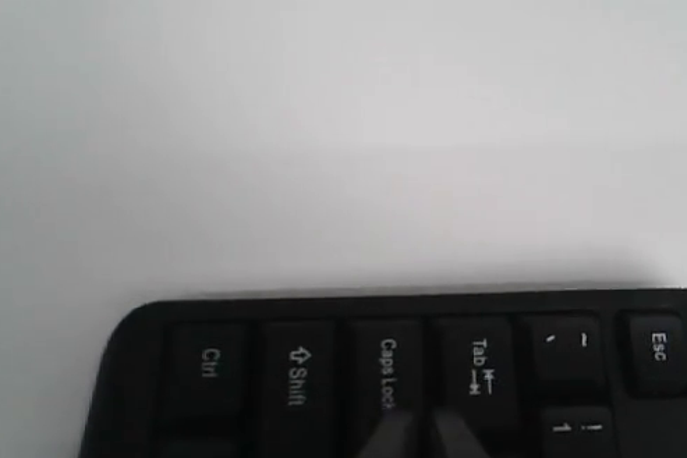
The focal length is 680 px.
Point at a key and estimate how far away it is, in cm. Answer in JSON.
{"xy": [208, 354], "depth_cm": 14.4}
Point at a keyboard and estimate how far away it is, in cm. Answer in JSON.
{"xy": [606, 400], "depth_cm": 14.2}
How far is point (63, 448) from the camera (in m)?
0.154
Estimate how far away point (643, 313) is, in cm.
14.7
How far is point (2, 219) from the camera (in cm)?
17.3
